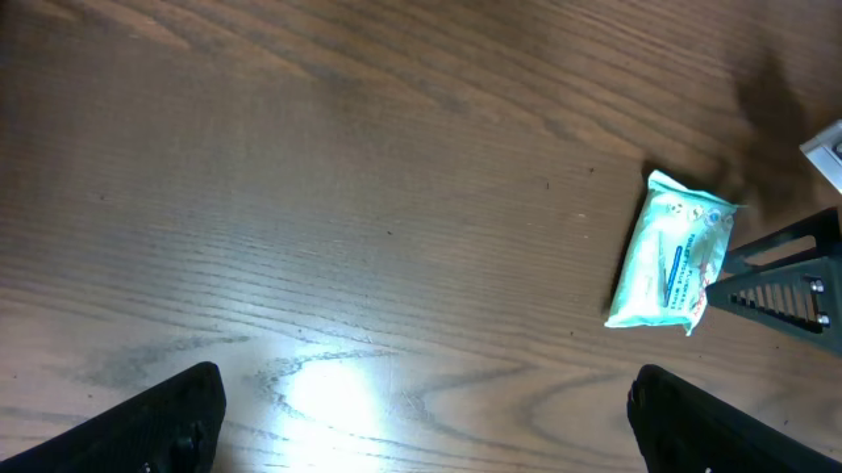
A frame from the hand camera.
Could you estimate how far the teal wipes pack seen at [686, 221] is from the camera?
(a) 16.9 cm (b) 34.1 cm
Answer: (b) 34.1 cm
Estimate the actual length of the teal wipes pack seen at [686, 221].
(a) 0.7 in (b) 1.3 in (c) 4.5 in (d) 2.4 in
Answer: (c) 4.5 in
